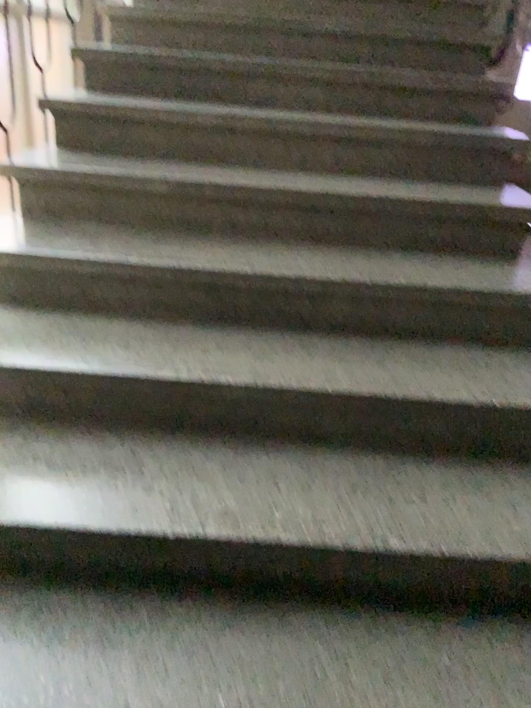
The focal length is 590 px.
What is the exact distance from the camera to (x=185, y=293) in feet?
5.20

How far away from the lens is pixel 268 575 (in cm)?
117

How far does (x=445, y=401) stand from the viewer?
4.34ft

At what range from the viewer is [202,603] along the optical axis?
3.74 ft

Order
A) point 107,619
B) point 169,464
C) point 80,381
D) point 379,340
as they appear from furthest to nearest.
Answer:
point 379,340 > point 80,381 > point 169,464 > point 107,619

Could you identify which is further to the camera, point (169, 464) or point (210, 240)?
point (210, 240)

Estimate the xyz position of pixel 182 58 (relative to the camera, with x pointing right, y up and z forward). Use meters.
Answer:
(-0.30, 1.07, 2.19)

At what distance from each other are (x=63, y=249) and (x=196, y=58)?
3.46ft

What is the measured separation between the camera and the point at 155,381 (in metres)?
1.34

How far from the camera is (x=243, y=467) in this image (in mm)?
1279

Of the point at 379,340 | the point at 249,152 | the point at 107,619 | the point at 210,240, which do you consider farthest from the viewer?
the point at 249,152

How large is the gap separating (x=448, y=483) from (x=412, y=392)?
0.69ft

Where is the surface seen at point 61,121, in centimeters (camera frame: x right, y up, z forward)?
(-69, 76, 200)

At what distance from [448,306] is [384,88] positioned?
41.5 inches

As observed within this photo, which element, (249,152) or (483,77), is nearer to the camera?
(249,152)

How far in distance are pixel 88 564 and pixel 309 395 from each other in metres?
0.58

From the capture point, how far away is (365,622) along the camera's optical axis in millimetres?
1136

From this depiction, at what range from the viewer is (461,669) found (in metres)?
1.06

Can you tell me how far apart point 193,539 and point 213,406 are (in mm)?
335

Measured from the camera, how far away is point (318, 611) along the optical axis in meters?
1.15

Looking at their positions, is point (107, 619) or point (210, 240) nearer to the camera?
point (107, 619)

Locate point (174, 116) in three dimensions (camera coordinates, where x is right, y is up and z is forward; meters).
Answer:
(-0.30, 0.77, 1.98)

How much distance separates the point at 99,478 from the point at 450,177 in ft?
4.87
